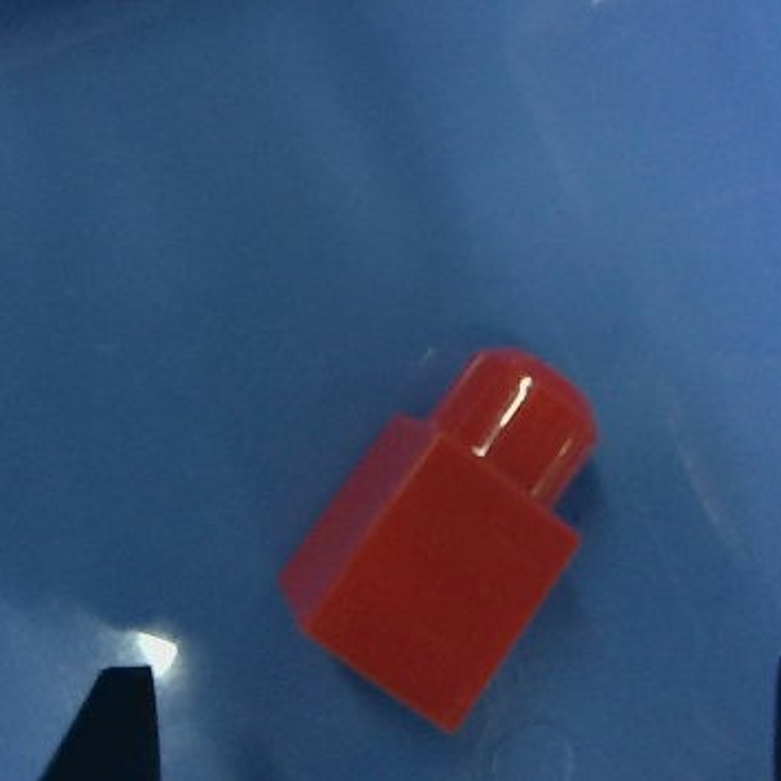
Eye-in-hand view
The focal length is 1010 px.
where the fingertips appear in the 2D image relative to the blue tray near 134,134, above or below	Below
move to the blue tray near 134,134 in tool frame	Left 6 cm, then up 9 cm, then forward 3 cm
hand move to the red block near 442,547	Left 0 cm, then up 2 cm, then forward 0 cm
